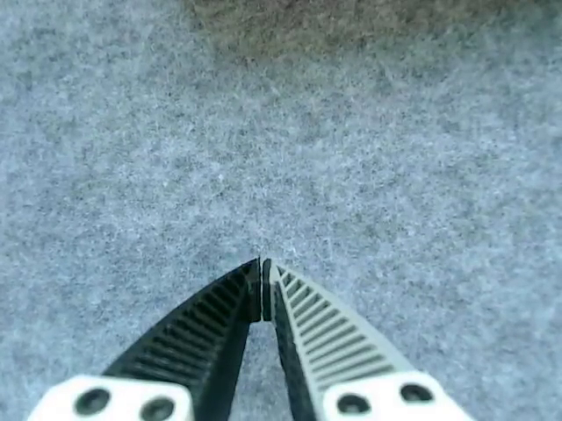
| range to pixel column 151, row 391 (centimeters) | 7.1 |
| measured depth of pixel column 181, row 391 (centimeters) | 7.2 |
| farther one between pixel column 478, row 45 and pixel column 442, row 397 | pixel column 478, row 45 |
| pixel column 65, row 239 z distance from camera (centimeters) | 14.0 |
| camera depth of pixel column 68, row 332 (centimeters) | 13.8 |
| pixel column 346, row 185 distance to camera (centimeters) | 13.0 |
